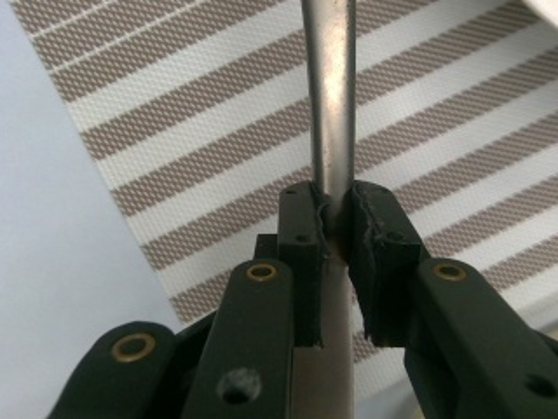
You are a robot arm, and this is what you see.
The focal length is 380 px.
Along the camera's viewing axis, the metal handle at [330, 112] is 9.1 cm out.
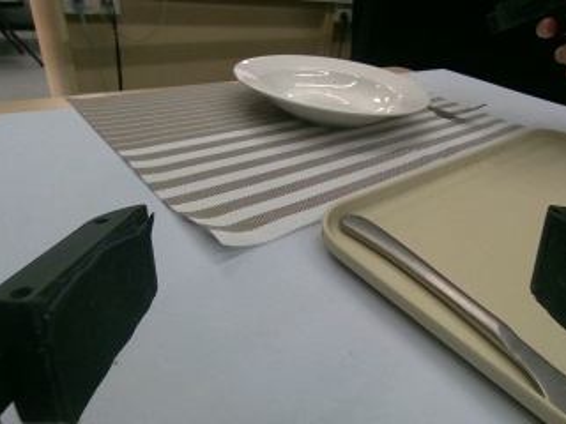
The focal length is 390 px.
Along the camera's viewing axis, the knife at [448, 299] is 18.8 cm out.
